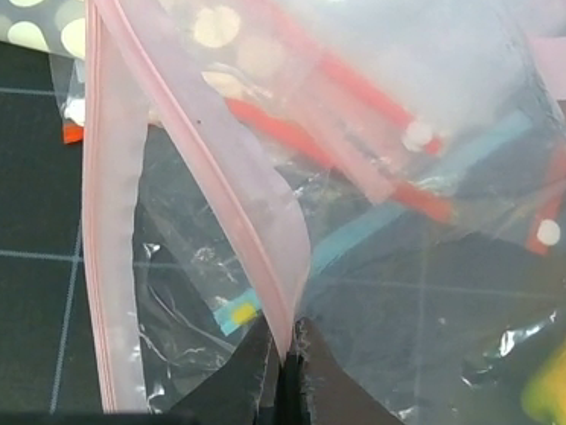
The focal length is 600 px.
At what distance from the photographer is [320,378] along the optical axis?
99 millimetres

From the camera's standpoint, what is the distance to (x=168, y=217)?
35.8 centimetres

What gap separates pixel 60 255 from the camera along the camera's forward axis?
366mm

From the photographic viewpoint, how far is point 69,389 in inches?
13.60

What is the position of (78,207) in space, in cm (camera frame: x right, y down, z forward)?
(-12.7, -0.2, 37.4)

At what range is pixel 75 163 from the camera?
0.381 m

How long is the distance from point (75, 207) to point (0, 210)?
47 millimetres

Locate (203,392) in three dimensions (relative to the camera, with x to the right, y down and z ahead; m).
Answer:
(-0.012, 0.028, 0.092)

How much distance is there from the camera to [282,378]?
103 mm

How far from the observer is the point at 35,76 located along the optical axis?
1.306ft

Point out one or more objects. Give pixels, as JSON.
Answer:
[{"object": "zip-top bag", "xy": [414, 311]}]

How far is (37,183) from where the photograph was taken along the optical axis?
379 millimetres
